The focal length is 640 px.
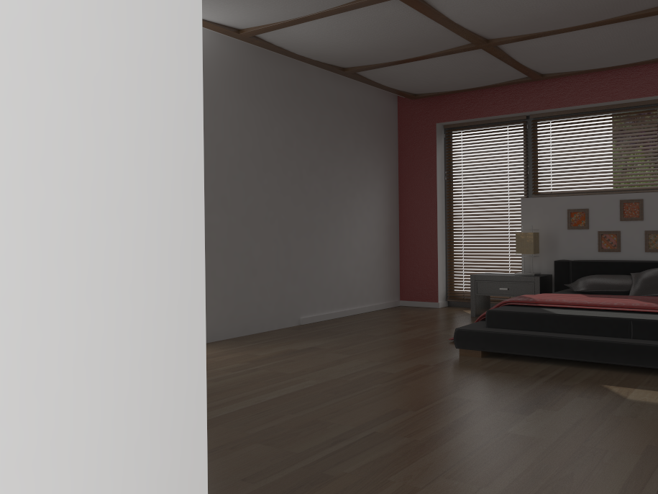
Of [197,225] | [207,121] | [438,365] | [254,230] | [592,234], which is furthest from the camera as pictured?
[592,234]

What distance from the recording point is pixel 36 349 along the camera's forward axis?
46 cm

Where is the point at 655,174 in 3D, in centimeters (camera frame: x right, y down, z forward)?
(316, -70, 615)

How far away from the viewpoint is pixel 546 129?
264 inches

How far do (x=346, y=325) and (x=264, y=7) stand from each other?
296 cm

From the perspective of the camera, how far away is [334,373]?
12.8 feet

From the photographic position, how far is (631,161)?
628 centimetres

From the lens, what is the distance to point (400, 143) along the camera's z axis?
24.7 feet

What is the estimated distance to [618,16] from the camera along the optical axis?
451 cm

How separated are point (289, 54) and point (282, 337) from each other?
236cm

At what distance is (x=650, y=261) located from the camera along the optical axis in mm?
5761

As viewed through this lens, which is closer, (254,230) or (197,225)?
(197,225)

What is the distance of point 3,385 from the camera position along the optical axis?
442mm

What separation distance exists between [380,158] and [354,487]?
5.40 m

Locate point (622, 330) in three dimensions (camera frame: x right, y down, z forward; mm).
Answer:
(1797, 508, 3913)

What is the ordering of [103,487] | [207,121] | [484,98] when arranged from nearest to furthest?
[103,487] → [207,121] → [484,98]

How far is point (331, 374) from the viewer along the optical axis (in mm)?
3848

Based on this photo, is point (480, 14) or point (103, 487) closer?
point (103, 487)

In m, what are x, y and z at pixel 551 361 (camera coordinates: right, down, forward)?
(1.45, 0.74, 4.18)

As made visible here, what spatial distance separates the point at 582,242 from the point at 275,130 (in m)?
3.17

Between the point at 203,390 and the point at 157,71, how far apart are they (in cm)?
29

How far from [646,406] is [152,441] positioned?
10.1ft

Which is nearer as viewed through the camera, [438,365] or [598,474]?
[598,474]
